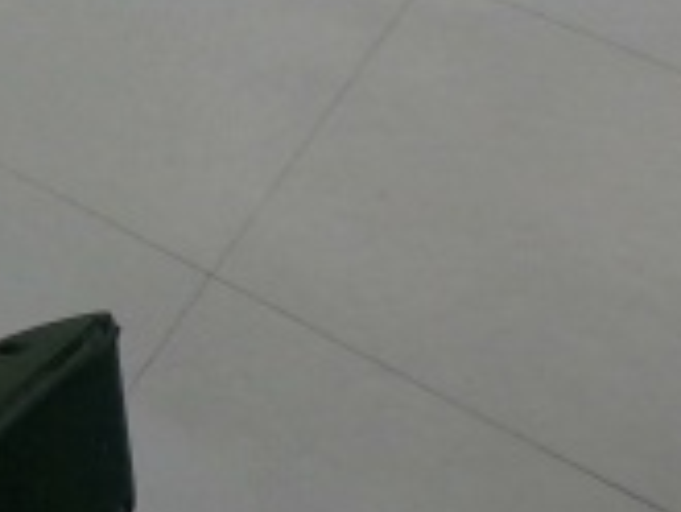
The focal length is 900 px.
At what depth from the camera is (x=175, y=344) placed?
0.187 m

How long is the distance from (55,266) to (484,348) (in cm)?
9.3

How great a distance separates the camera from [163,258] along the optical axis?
19.6cm

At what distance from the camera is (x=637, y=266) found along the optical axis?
0.180 m

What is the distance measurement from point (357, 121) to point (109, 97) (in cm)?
5.8

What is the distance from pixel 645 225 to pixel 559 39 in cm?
5.2

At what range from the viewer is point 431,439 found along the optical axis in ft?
0.559

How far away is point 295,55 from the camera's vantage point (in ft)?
0.709

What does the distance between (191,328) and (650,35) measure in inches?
4.84

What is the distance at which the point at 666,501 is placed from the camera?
0.159 meters

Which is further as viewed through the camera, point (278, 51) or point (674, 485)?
point (278, 51)

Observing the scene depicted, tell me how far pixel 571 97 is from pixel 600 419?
2.96 inches

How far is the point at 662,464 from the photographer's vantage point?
0.162 m

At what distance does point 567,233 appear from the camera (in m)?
0.186

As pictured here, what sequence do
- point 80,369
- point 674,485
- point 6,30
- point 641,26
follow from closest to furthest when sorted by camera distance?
point 80,369
point 674,485
point 641,26
point 6,30

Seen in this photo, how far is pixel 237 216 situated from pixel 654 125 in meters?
0.094

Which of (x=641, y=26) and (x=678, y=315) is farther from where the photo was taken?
(x=641, y=26)

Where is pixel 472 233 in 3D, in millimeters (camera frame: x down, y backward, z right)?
(-5, -189, 28)

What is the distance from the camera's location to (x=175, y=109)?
214mm

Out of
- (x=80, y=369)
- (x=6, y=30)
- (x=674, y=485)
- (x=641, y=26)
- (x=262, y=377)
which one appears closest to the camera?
(x=80, y=369)

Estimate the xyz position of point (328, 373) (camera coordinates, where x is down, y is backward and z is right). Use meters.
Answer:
(0.023, -0.179, -0.002)

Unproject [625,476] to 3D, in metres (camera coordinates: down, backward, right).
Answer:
(0.042, -0.162, 0.054)

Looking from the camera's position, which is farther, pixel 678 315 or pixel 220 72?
pixel 220 72
